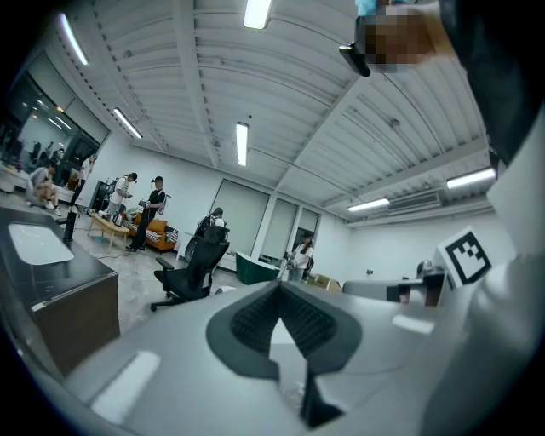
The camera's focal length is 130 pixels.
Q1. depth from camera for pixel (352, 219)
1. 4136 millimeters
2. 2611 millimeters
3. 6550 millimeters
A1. 1

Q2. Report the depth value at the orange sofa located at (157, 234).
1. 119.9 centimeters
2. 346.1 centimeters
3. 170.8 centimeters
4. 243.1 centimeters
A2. 4

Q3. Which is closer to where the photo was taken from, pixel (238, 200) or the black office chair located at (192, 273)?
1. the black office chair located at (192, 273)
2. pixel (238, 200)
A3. 1

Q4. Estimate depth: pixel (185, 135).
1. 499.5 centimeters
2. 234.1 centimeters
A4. 2

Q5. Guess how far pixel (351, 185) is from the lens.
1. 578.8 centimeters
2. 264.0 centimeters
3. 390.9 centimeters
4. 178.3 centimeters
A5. 2

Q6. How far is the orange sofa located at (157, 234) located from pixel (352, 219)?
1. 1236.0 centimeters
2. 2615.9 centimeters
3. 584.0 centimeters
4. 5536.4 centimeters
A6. 3

